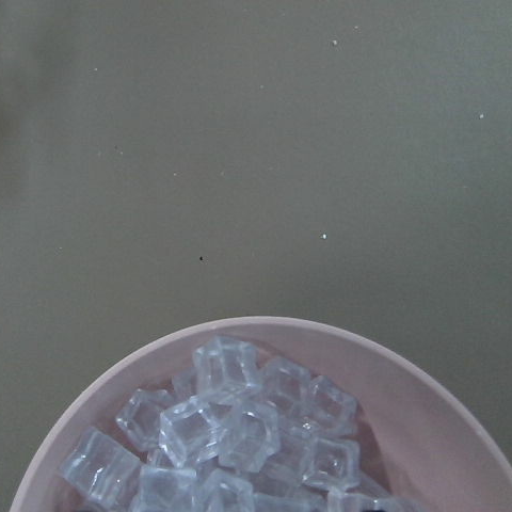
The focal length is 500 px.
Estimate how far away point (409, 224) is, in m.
0.323
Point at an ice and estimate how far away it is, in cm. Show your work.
Location: (101, 469)
Endpoints: (74, 451), (132, 493)
Size in pixels = √((132 − 74)² + (493 − 451)²) = 72 px
Real size ≈ 3.1 cm
Distance from the camera = focal length × real size ÷ size in pixels = 500 × 3.1 ÷ 72 = 21.5 cm
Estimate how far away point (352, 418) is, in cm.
23.3
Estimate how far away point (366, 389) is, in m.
0.224
